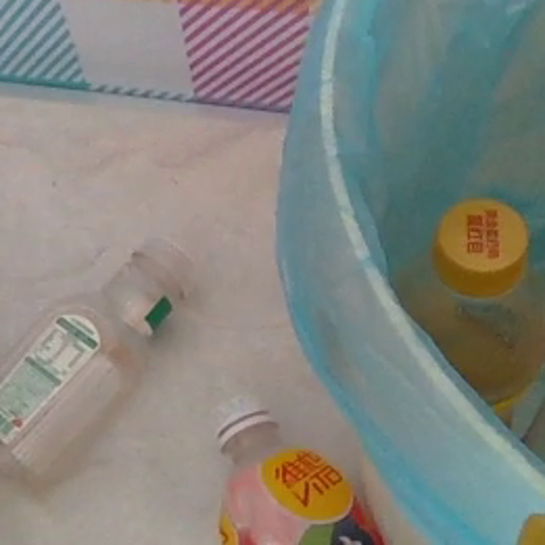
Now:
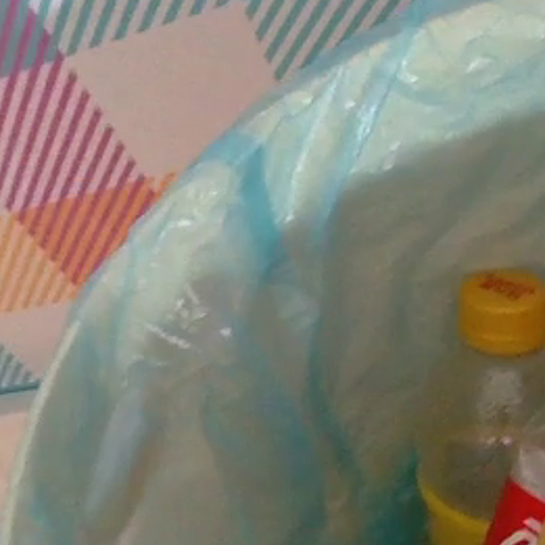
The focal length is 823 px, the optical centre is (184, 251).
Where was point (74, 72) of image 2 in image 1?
out of view
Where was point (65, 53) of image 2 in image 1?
out of view
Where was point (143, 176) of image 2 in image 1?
out of view
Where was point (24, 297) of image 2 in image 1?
out of view
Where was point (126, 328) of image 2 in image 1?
out of view
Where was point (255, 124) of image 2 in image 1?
out of view
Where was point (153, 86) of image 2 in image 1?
out of view
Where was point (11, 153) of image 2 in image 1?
out of view
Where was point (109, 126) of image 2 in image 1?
out of view
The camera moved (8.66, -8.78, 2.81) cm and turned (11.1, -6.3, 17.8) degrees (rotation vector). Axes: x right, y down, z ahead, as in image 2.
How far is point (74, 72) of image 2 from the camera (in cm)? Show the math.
In image 1: out of view, so can't triangulate
Depth by eye ≈ 39.0 cm
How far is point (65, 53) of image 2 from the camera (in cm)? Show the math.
In image 1: out of view, so can't triangulate
Depth by eye ≈ 38.1 cm
